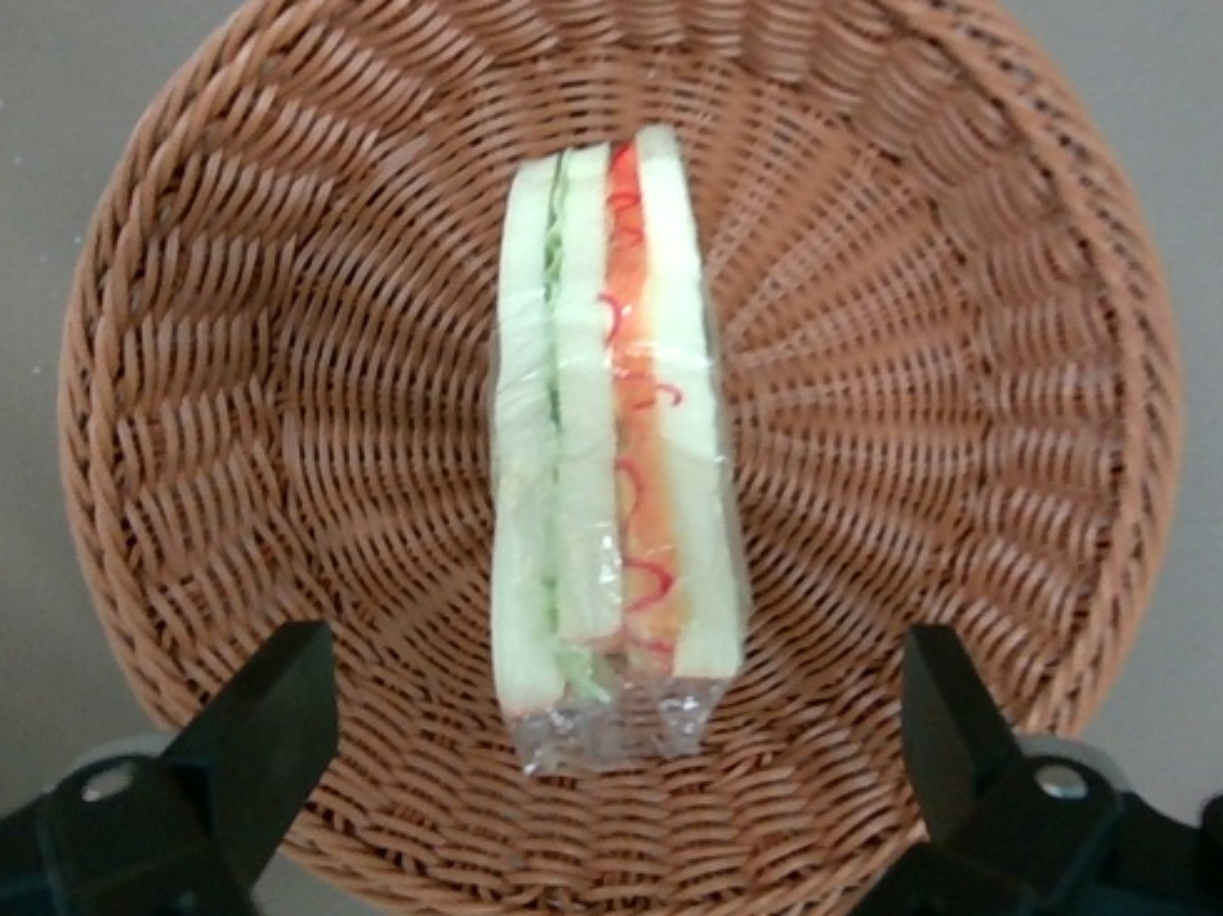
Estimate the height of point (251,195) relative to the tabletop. 1.3 inches
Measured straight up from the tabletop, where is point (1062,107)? 2.3 inches
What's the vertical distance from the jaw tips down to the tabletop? 5.7 inches
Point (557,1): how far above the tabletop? 1.2 inches
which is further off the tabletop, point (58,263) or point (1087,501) Point (1087,501)
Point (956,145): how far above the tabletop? 1.3 inches
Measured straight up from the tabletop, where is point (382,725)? 1.0 inches
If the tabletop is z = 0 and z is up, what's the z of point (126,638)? 2.0 inches
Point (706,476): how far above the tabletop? 4.1 inches
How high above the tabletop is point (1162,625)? 0.0 inches
